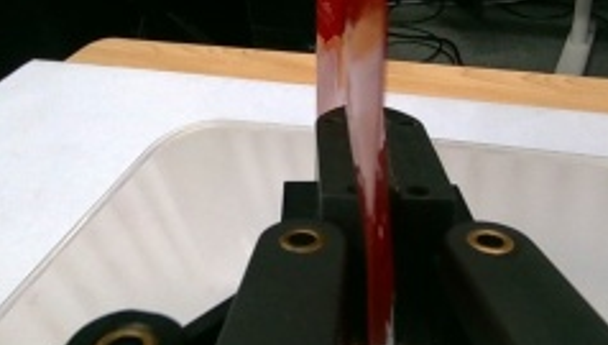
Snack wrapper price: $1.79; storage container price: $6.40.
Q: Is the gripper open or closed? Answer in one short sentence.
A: The gripper is closed around a thin item.
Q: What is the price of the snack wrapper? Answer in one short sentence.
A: The snack wrapper costs $1.79.
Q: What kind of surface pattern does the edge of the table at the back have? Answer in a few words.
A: Light wood grain
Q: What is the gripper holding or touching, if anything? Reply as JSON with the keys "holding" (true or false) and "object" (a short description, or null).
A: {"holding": true, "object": "thin upright item with red and pale whitish areas"}
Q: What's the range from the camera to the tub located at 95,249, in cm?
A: 20
